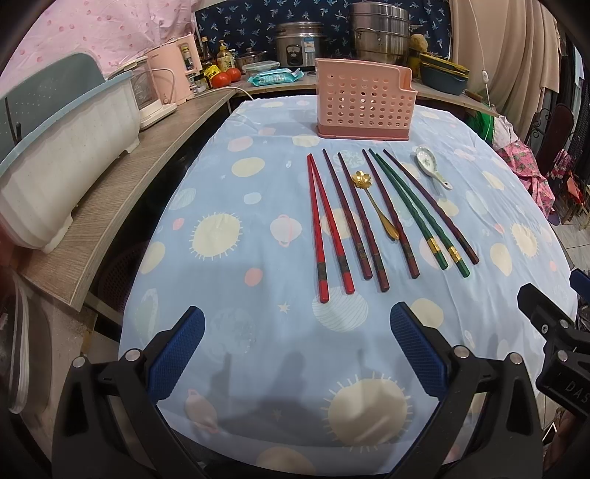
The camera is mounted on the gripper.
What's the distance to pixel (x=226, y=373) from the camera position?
Maybe 15.9 cm.
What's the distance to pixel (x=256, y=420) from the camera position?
Maybe 13.3 cm.
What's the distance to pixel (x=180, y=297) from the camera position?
Maybe 20.7 cm.
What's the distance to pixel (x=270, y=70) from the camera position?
Maybe 73.9 cm.
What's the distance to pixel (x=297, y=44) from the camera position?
Maybe 71.3 cm.
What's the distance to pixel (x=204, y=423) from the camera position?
Maybe 12.9 cm.
